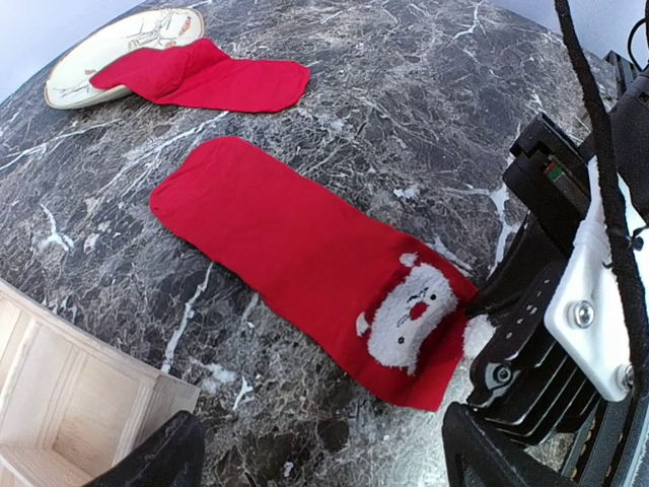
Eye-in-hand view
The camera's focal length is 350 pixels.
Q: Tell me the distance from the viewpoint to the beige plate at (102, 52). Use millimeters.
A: Estimated at 328 millimeters.
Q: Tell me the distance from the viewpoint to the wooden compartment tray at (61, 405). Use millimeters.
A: Estimated at 150 millimeters.
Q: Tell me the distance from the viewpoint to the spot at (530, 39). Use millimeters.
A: Estimated at 356 millimeters.
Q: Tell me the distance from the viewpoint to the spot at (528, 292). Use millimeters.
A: Estimated at 88 millimeters.
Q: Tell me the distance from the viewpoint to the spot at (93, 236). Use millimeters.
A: Estimated at 213 millimeters.
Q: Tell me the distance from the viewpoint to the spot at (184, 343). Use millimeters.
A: Estimated at 179 millimeters.
